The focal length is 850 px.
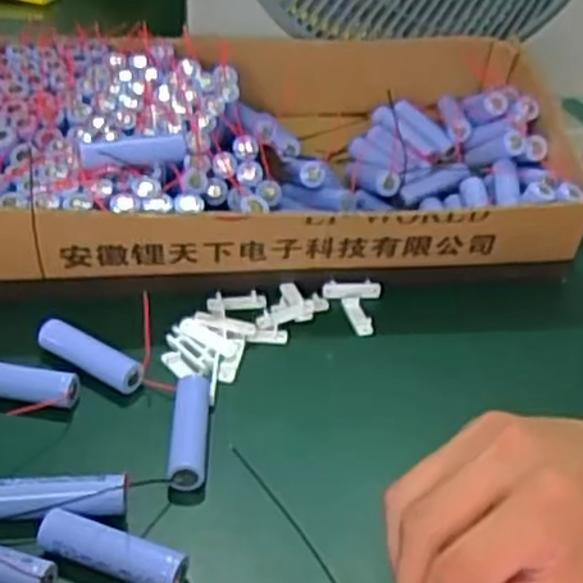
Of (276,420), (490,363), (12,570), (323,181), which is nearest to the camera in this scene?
(12,570)

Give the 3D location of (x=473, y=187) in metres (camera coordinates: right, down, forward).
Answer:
(0.130, -0.074, 0.599)

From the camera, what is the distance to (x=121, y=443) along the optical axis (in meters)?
0.453

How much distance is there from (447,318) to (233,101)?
0.712ft

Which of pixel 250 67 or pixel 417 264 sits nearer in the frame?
pixel 417 264

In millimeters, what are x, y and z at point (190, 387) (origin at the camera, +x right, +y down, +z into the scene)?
(-54, 51, 454)

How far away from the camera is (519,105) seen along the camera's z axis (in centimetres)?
61.6

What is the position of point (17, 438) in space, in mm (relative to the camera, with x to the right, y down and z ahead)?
(-140, 75, 439)

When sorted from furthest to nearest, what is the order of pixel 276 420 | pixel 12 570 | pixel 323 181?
pixel 323 181
pixel 276 420
pixel 12 570

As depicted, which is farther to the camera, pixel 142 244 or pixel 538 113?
pixel 538 113

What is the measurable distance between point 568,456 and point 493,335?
22.4 centimetres

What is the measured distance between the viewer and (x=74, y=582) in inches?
14.56

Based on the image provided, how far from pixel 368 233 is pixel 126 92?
0.207 metres

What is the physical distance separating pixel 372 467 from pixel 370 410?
37 mm

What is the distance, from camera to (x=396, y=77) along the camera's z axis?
0.670m

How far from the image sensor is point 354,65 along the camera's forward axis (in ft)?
2.168

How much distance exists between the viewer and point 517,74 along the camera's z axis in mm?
649

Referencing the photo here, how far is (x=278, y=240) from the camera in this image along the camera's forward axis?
0.515 m

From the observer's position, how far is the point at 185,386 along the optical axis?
45.5 cm

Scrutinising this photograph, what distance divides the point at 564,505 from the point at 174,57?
44.2cm

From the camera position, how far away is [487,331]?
529 mm

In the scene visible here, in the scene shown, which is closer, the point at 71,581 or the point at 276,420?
the point at 71,581

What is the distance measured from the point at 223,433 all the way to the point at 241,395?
2.9 cm
